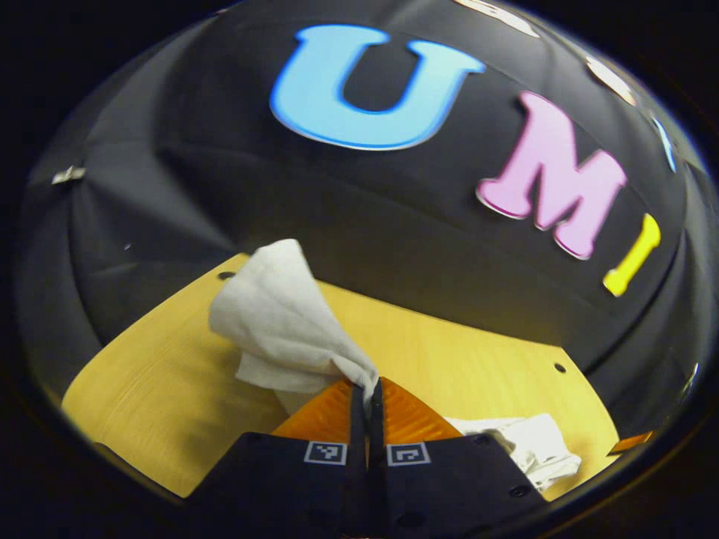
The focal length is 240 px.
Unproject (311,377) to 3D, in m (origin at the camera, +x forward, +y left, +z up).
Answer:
(0.152, 0.035, -0.087)

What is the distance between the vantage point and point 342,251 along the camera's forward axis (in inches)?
19.13

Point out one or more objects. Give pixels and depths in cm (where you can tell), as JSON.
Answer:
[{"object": "trousers", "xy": [283, 322], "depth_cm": 14.3}, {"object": "metal clip", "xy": [68, 175]}]

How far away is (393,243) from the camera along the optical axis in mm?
452

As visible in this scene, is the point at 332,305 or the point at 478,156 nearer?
the point at 478,156

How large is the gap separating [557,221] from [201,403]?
2.189 ft

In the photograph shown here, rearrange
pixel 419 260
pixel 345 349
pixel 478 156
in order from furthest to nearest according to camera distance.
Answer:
pixel 419 260 → pixel 478 156 → pixel 345 349

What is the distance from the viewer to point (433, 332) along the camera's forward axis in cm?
50.9

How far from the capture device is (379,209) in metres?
0.412

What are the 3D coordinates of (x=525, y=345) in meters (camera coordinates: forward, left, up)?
(0.552, -0.488, -0.254)

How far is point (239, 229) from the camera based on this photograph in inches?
19.28

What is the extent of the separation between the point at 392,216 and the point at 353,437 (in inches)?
15.56

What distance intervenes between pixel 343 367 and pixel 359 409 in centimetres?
3.9

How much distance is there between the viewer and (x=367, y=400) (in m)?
0.108

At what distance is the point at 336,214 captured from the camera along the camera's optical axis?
0.434 meters

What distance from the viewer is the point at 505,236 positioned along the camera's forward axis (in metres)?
0.393

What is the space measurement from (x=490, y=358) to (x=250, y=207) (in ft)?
2.152

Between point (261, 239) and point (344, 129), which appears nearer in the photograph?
point (344, 129)
